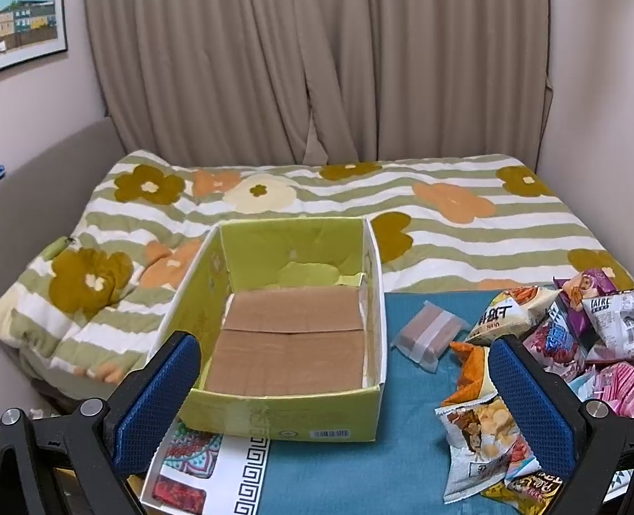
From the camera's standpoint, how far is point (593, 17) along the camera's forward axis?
2.385ft

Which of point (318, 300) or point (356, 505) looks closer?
point (356, 505)

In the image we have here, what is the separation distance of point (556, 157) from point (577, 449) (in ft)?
5.540

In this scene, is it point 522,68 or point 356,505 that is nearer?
point 356,505

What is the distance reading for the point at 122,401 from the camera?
8.2 cm

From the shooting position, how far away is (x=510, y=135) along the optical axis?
56.30 inches

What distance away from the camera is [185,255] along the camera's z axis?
1.056 m

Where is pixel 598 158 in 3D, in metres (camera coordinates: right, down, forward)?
(1.093, -0.379, 0.951)

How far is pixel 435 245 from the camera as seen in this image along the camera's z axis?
0.946 metres

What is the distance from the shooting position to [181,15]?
1.129m

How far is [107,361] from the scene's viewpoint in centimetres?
72.4

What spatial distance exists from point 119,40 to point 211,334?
1512 mm

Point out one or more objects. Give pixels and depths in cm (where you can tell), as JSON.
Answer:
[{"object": "teal cloth", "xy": [346, 482], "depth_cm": 34.4}, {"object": "clear-wrapped wafer pack", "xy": [427, 335]}]

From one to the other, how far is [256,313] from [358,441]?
0.270 meters

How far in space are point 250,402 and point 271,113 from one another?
1360 millimetres

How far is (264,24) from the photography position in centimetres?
115.2

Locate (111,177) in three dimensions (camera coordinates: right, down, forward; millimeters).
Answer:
(-890, -328, 1247)

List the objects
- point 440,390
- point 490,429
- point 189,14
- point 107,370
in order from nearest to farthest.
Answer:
1. point 490,429
2. point 440,390
3. point 107,370
4. point 189,14
